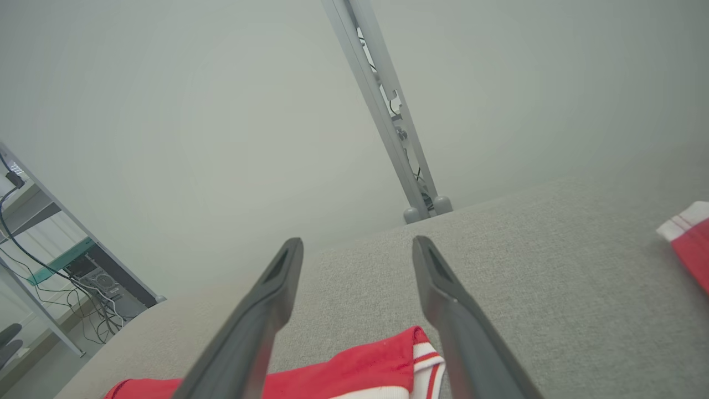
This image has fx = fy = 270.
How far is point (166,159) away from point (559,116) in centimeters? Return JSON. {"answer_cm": 91.6}
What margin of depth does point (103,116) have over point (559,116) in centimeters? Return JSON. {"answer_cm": 16.5}
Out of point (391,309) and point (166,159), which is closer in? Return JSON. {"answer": "point (391,309)"}
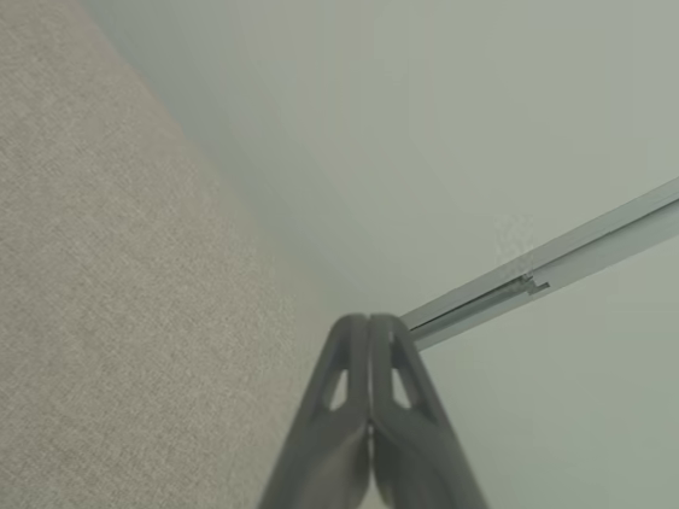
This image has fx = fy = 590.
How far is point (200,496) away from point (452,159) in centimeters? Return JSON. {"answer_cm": 54.0}
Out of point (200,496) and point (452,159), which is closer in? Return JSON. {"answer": "point (200,496)"}
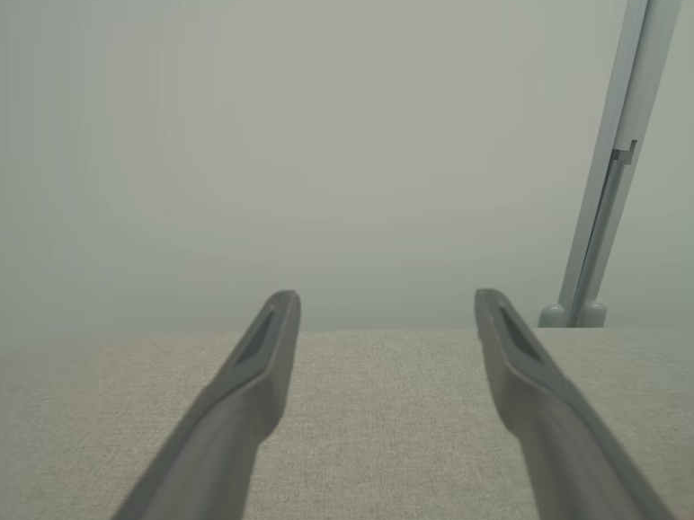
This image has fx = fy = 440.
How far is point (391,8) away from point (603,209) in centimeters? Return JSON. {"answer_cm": 42.3}
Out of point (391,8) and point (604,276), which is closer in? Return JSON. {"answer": "point (391,8)"}
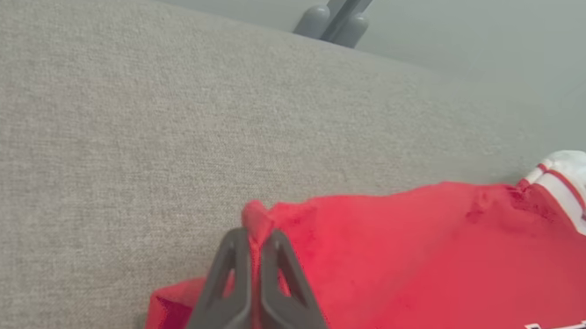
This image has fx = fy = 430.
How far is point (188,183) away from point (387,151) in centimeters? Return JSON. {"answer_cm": 14.0}
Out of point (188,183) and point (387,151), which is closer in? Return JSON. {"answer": "point (188,183)"}
